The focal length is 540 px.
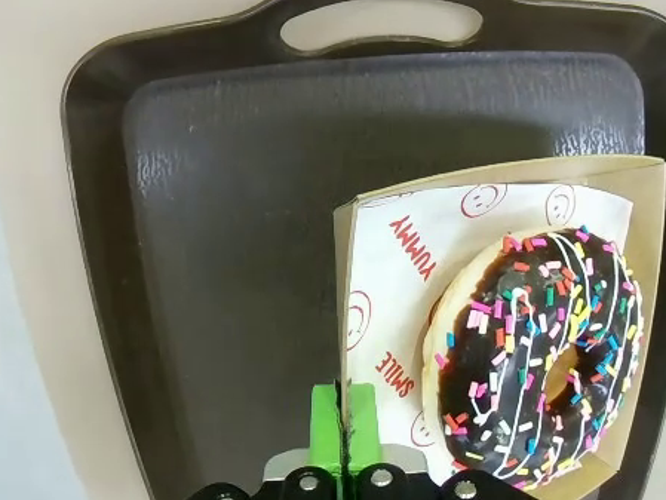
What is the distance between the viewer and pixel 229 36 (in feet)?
0.682

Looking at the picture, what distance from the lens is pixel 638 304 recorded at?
16.9cm

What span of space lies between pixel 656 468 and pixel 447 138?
0.249 meters

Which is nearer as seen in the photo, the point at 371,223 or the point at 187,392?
the point at 371,223

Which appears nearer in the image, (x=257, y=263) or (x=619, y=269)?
(x=619, y=269)

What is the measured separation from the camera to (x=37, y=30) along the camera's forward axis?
0.758ft

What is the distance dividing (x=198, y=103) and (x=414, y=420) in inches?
6.50

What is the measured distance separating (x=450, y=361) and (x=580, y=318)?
4.8 centimetres

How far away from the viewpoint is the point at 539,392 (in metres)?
0.158

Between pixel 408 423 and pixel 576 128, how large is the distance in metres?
0.156

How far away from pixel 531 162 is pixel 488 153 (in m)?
0.083

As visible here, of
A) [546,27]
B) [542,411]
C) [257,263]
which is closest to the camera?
[542,411]

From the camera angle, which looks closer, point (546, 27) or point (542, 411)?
point (542, 411)

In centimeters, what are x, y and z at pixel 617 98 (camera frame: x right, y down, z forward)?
(13.3, -7.1, 22.1)

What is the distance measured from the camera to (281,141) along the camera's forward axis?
9.30 inches

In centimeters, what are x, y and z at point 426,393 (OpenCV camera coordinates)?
(2.8, 4.4, 15.7)

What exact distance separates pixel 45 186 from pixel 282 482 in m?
0.222

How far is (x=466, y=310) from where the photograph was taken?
0.149 m

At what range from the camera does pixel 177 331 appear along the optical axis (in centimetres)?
26.6

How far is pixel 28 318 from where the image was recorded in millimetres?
277

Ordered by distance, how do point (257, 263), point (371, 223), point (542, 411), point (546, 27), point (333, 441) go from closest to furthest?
point (333, 441)
point (371, 223)
point (542, 411)
point (546, 27)
point (257, 263)

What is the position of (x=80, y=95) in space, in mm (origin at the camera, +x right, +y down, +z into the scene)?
(-112, -69, 214)

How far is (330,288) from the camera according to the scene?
10.00 inches
